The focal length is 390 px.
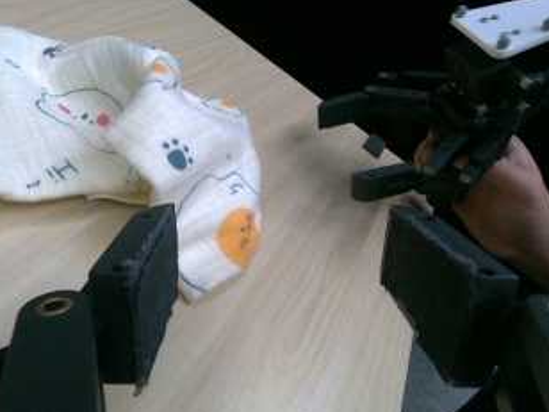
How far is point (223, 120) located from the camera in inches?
9.19

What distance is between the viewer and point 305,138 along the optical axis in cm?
36.8

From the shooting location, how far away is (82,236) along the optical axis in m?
0.18

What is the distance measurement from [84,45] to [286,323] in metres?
0.21

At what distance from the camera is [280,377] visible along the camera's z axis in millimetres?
191

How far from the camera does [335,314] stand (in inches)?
9.34

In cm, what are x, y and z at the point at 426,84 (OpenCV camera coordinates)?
(11.8, -9.5, 31.1)

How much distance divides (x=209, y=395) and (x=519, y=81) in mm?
256

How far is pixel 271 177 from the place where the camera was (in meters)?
0.30

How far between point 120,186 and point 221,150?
58 mm

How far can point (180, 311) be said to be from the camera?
186 millimetres

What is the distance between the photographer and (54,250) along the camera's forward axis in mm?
173

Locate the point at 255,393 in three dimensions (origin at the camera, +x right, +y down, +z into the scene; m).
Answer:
(-0.009, 0.087, 0.178)

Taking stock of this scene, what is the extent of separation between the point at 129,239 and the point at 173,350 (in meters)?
0.11

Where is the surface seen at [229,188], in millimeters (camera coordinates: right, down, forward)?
(-26, -10, 219)

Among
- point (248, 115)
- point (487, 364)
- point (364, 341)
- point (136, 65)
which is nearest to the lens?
point (487, 364)

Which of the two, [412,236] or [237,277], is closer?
[412,236]

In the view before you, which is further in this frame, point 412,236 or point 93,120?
point 93,120

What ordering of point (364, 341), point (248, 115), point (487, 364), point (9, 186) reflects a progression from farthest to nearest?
1. point (248, 115)
2. point (364, 341)
3. point (9, 186)
4. point (487, 364)

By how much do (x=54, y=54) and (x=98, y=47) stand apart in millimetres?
36

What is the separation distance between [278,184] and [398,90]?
0.400 ft

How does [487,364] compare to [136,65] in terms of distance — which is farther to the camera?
[136,65]

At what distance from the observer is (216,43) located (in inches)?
16.16
